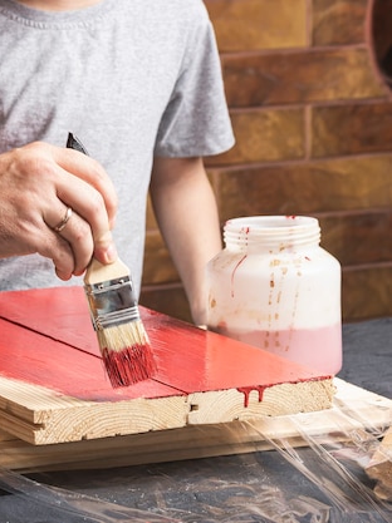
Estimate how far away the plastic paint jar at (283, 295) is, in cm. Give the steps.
Edge pixels: (298, 215), (298, 363)
Real size: about 12.2 cm
Size in pixels = 363 - 215 = 148 px
Focal length: about 2350 px
Distance from the camera = focal length * real size / size in pixels = 2350 * 12.2 / 148 = 193.7 cm
